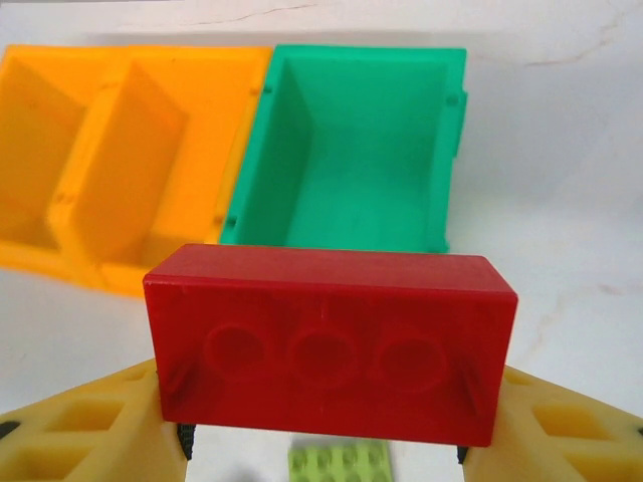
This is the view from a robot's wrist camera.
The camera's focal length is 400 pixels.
Moving straight along its axis, the tool tip reaches the level of the glossy green bin @ 352,151 after 236 mm.
To face the adjoining orange-yellow bin @ 124,140 head-on, the hand should translate 148 mm left and 9 mm up.
Along where the gripper points, the separation between its tips and the adjoining orange-yellow bin @ 124,140 is 222 mm.
Seen from the wrist camera, the glossy green bin @ 352,151 is offset from the fingertips by 21 mm right.
